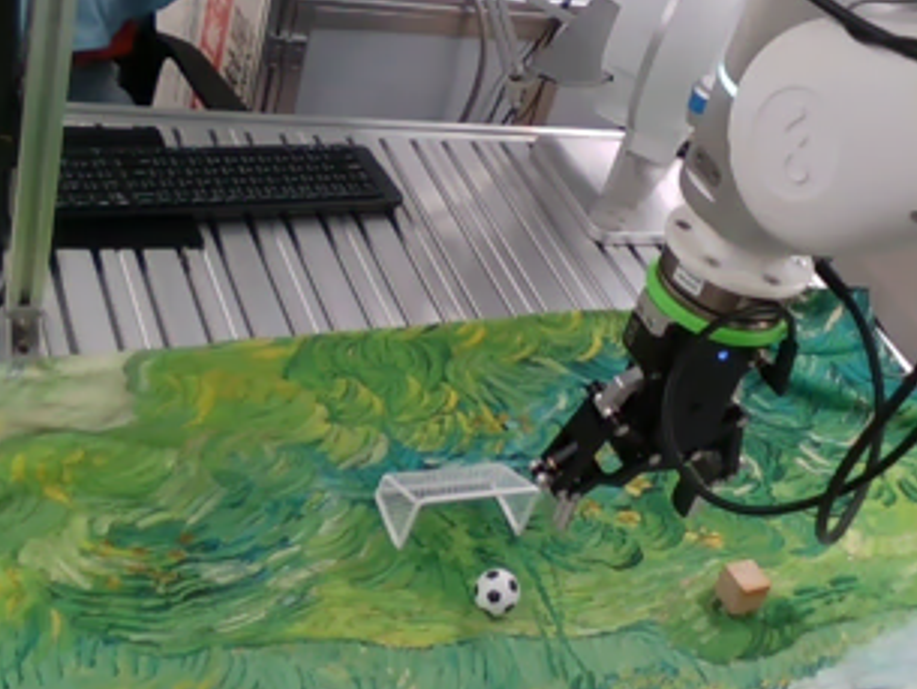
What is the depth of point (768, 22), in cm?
69.2
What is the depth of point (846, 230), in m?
0.547
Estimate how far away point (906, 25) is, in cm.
52.9
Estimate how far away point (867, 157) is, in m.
0.528
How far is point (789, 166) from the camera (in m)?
0.557
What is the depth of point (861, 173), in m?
0.532
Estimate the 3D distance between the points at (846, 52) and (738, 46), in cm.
18.8
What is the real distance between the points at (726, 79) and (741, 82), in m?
0.159
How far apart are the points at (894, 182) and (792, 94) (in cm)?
5.8
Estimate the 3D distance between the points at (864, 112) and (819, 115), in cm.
2.1
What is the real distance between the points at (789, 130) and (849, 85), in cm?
3.4
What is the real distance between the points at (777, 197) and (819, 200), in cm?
2.2
